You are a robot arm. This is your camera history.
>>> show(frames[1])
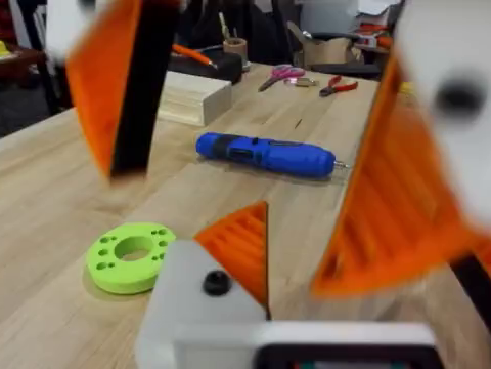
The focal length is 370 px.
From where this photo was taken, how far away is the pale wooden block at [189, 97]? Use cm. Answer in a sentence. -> The depth at the pale wooden block at [189, 97] is 67 cm.
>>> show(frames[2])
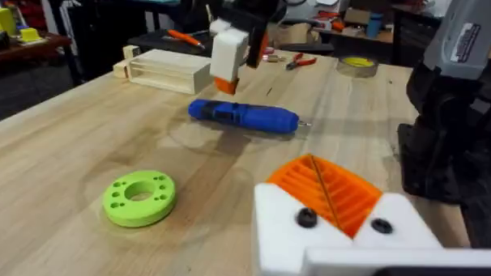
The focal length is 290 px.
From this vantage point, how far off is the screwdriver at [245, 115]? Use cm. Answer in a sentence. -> The z-distance from the camera to the screwdriver at [245, 115] is 52 cm.
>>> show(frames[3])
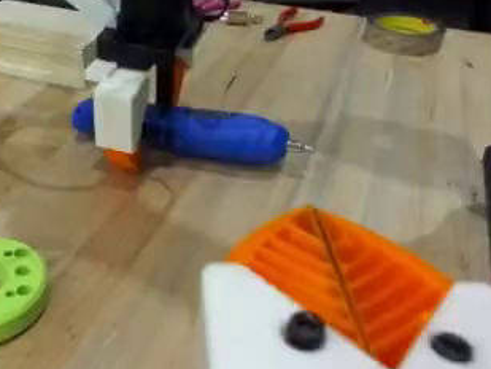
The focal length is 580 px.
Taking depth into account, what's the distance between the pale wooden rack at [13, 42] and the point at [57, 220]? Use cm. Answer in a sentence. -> Between the pale wooden rack at [13, 42] and the point at [57, 220], the distance is 32 cm.
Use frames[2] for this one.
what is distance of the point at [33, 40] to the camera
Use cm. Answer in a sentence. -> From where the picture was taken, the point at [33, 40] is about 137 cm away.
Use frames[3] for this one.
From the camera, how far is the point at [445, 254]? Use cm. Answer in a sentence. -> The image puts the point at [445, 254] at a depth of 46 cm.
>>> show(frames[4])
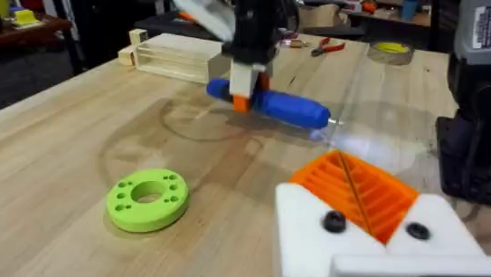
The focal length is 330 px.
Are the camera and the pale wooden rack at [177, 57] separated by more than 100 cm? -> No.
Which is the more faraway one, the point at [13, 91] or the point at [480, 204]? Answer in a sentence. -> Of the pair the point at [13, 91] and the point at [480, 204], the one farther out is the point at [13, 91].
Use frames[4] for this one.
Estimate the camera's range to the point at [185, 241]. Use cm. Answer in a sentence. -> The z-distance from the camera to the point at [185, 241] is 35 cm.
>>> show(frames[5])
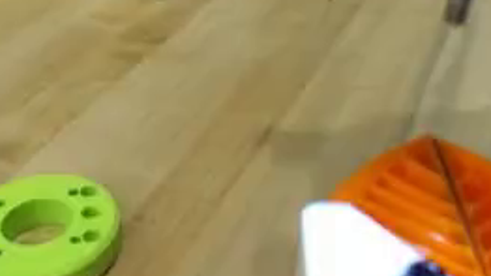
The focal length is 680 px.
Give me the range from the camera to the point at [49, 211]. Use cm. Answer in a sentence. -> The point at [49, 211] appears at a camera distance of 40 cm.
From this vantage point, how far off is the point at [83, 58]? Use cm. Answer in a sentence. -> The point at [83, 58] appears at a camera distance of 57 cm.
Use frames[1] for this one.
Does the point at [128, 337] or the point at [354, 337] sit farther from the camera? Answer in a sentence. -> Of the pair the point at [128, 337] and the point at [354, 337], the one farther out is the point at [128, 337].
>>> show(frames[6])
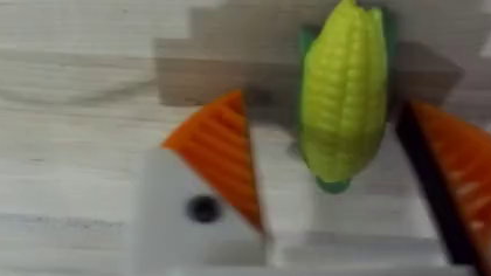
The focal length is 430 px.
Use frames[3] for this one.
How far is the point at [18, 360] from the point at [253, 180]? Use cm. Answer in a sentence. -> In the real scene, the point at [18, 360] and the point at [253, 180] are separated by 26 cm, point to point.
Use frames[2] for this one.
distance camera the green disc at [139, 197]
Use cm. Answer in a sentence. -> The estimated depth of the green disc at [139, 197] from the camera is 39 cm.
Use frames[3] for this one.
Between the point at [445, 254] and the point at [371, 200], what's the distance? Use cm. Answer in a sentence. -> The segment joining the point at [445, 254] and the point at [371, 200] has a length of 8 cm.
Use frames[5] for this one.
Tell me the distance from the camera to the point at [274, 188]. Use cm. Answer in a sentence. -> The distance from the camera to the point at [274, 188] is 43 cm.
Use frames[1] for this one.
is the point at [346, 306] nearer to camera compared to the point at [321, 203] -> Yes.
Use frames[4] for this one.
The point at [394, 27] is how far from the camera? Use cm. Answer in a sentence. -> The point at [394, 27] has a depth from the camera of 192 cm.
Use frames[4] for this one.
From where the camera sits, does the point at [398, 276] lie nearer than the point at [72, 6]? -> Yes.
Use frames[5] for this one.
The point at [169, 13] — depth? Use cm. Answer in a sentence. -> In camera coordinates, the point at [169, 13] has a depth of 64 cm.
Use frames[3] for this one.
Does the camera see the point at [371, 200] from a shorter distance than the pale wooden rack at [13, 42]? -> Yes.
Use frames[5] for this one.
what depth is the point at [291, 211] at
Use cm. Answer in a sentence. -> The point at [291, 211] sits 42 cm from the camera.
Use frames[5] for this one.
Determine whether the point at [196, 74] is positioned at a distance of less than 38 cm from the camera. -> No.
